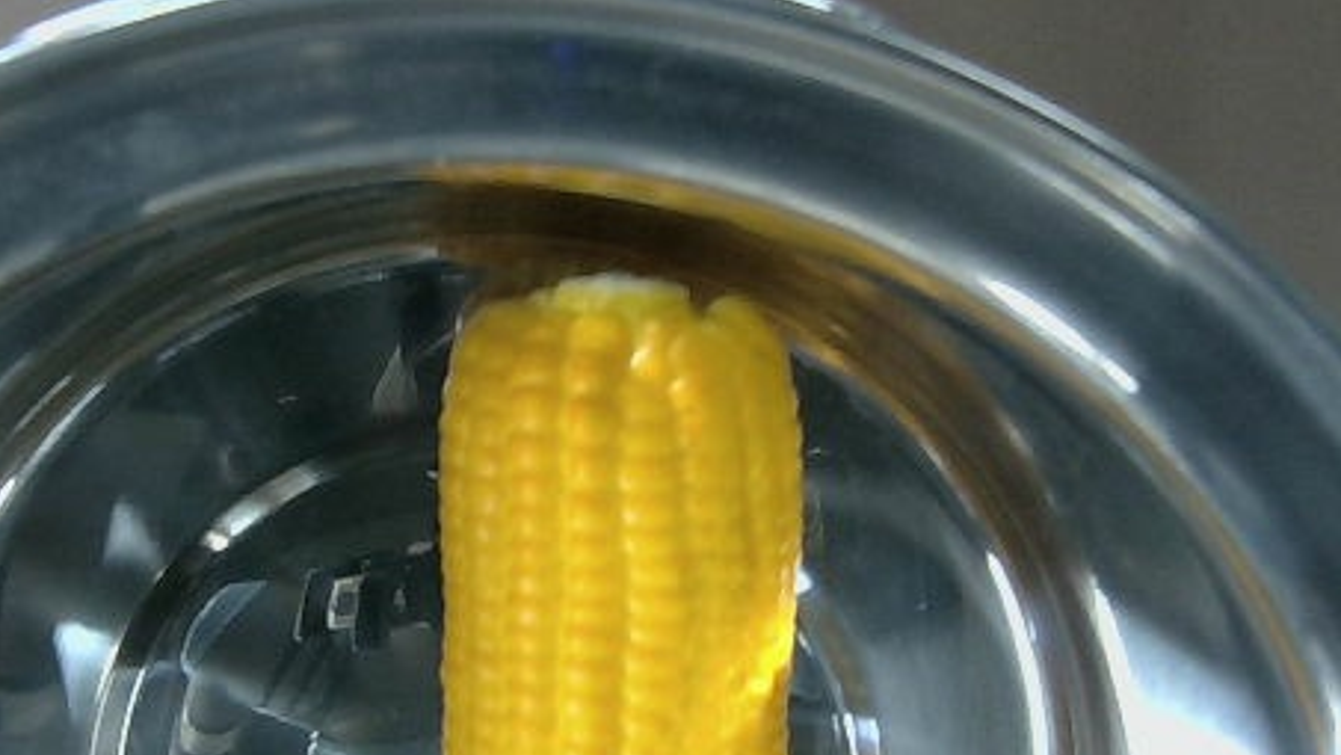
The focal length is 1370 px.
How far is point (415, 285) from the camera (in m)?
0.20
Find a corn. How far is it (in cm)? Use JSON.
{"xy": [620, 439], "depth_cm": 17.9}
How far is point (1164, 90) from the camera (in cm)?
26.2
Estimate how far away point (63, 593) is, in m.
0.21
